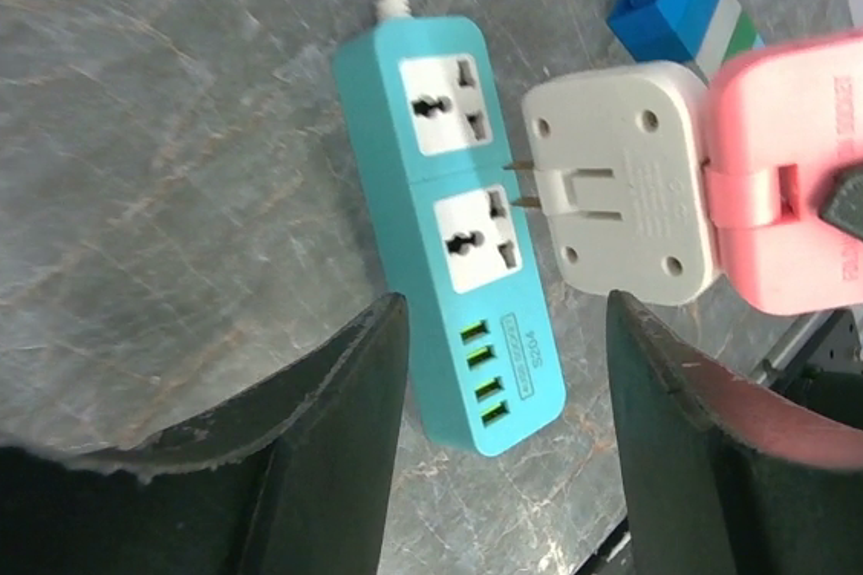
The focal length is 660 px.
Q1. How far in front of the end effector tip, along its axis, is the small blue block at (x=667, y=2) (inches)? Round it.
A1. 9in.

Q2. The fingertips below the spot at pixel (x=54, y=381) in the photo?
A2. No.

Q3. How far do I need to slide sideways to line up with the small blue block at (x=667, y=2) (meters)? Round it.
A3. 0.08m to the right.

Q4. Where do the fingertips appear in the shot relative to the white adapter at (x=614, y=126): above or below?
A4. Below.

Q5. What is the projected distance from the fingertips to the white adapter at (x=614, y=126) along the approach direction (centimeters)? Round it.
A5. 5cm.

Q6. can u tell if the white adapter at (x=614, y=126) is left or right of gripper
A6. Right.

